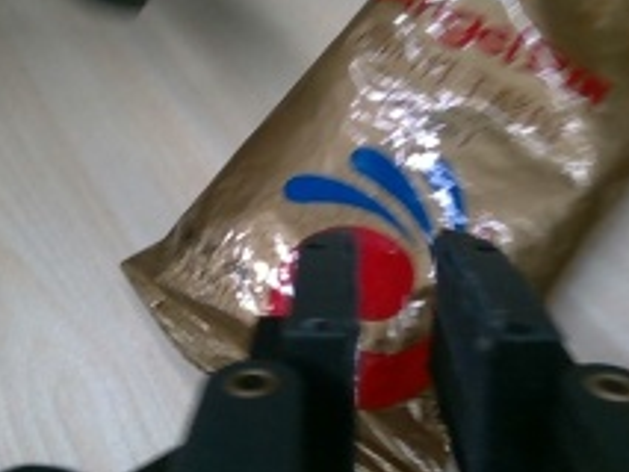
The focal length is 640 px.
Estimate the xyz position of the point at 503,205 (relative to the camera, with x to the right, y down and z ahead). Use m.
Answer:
(0.043, -0.007, 0.144)

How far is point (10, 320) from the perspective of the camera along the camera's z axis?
0.183 metres

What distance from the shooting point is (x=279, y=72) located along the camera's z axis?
200mm

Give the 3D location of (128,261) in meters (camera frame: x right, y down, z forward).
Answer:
(-0.049, 0.007, 0.169)

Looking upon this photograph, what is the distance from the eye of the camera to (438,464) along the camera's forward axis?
129 mm

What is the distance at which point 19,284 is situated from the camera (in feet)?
0.615

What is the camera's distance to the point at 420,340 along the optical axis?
0.134 metres

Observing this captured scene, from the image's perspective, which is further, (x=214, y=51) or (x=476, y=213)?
(x=214, y=51)

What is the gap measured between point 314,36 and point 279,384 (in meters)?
0.156

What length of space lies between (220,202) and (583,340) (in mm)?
93

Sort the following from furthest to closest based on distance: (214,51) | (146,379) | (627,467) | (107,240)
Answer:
(214,51) → (107,240) → (146,379) → (627,467)

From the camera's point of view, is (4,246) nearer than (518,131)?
No

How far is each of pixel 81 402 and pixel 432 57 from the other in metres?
0.126

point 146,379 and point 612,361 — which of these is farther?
point 146,379

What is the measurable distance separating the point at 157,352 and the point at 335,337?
0.346ft

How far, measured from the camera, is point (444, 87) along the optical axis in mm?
156

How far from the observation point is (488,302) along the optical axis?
76mm

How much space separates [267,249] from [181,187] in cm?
5.2

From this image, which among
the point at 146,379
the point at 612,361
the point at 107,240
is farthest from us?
the point at 107,240

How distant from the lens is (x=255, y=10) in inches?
8.44

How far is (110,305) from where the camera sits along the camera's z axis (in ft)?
0.584

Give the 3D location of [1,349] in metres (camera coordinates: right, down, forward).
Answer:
(-0.087, 0.032, 0.180)

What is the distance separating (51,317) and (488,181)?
0.406 feet
